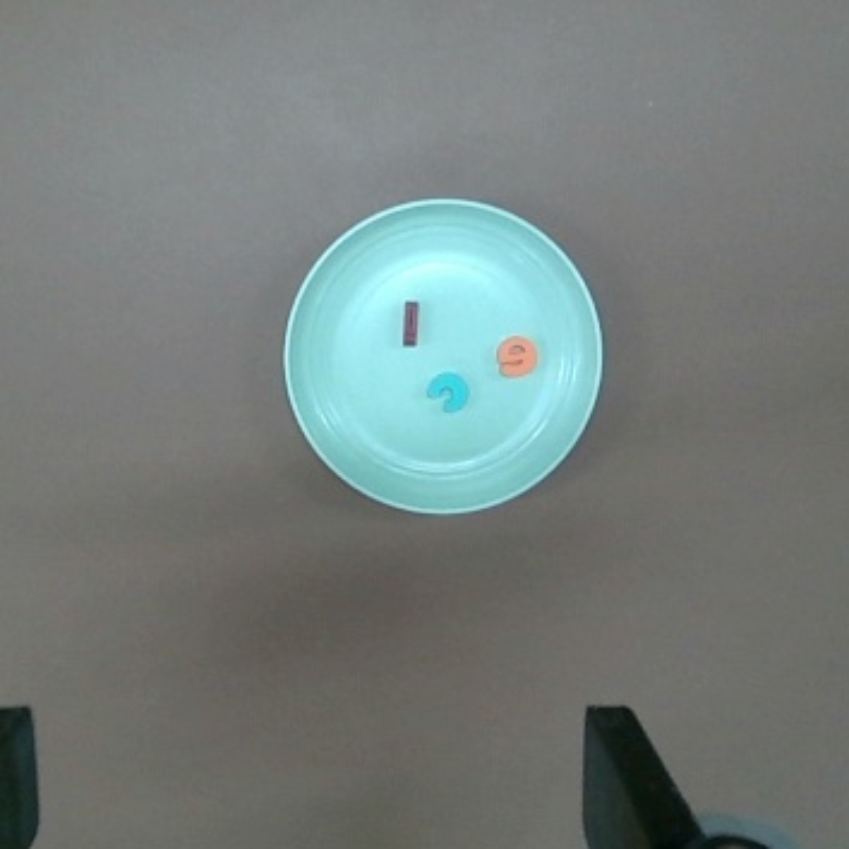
How far are the pincers' tips from the green plate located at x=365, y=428? I need it in centimeters.
Answer: 43.8 centimeters
